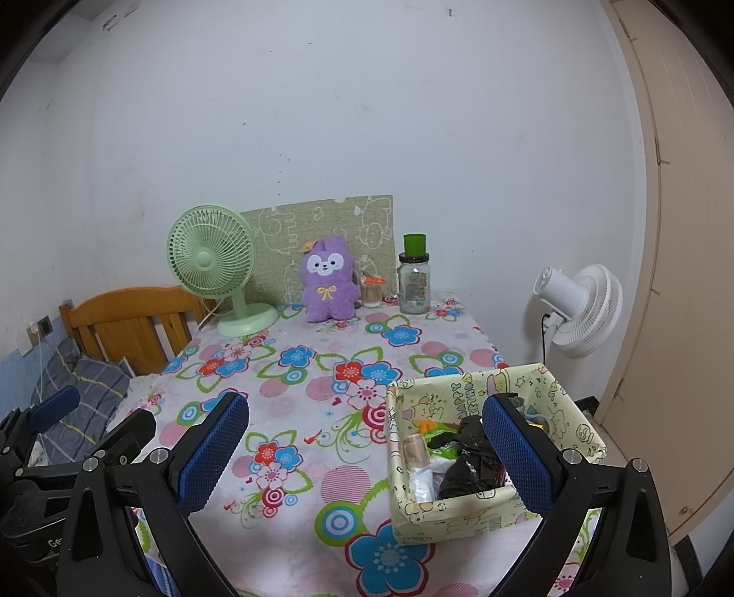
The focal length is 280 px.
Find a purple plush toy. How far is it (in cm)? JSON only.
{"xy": [330, 293], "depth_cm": 66.5}
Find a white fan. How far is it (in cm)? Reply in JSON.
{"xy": [585, 303], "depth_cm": 61.2}
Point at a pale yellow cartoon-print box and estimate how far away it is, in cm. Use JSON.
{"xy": [447, 398], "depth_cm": 30.2}
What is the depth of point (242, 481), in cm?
28.4
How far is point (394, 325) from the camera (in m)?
0.639
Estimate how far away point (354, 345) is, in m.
0.572
